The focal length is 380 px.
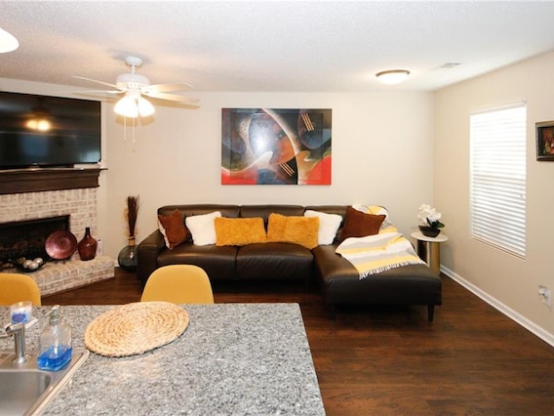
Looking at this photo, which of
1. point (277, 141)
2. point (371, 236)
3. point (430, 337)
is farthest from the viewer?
point (277, 141)

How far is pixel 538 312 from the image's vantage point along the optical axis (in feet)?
10.7

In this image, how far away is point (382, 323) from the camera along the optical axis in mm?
3539

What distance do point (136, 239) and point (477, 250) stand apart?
444 cm

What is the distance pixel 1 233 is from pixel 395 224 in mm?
4954

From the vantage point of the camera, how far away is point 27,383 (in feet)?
4.21

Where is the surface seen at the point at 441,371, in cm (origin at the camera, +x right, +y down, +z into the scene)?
(120, 119, 273)

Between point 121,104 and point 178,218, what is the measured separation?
195 cm

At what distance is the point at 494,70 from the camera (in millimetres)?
3832

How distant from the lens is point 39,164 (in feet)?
15.0

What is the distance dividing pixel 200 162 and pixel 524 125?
3860 millimetres

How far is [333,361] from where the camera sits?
2.87m

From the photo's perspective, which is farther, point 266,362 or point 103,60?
point 103,60

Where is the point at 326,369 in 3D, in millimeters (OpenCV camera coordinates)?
(363, 1184, 2771)

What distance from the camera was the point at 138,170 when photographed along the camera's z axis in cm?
534

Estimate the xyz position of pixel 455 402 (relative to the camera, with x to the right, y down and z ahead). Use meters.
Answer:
(1.13, 1.24, 2.38)

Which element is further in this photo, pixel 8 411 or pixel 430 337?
pixel 430 337

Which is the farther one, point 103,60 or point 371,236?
point 371,236

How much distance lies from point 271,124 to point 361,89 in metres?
1.28

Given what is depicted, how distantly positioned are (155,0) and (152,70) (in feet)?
5.68

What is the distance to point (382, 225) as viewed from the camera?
15.4ft

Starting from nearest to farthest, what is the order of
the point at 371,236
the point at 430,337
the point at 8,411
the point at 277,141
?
the point at 8,411 → the point at 430,337 → the point at 371,236 → the point at 277,141

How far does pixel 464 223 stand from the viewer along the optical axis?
14.8ft
